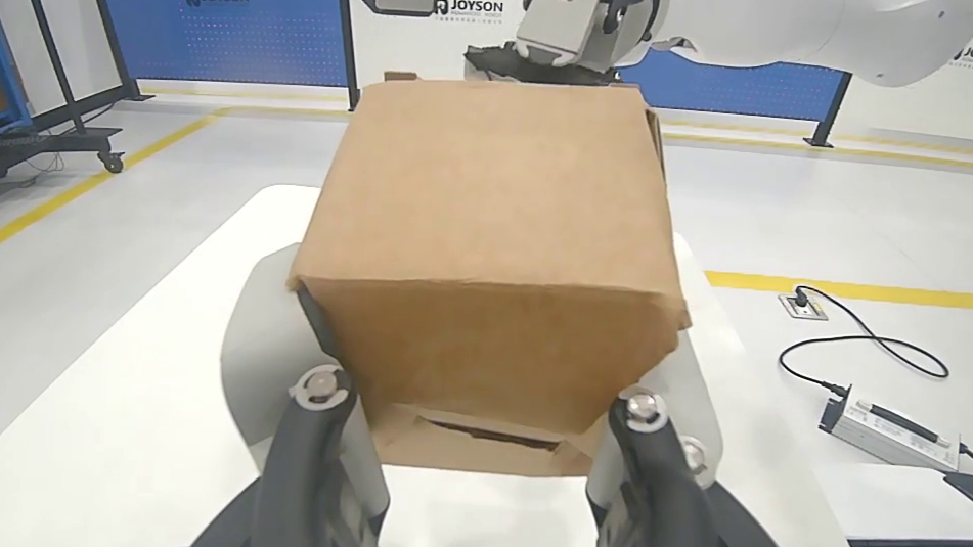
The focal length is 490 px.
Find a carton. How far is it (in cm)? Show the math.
Pixel: (490, 222)
Edge pixels: (299, 250), (676, 265)
Apparent size = √((676 - 299)² + (265 - 250)²) = 377 px
True size ≈ 6.9 cm
Distance from the camera = focal length · true size / apparent size = 490 · 6.9 / 377 = 9.0 cm
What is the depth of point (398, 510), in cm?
31.3
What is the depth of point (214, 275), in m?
0.508
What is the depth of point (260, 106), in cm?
304.0
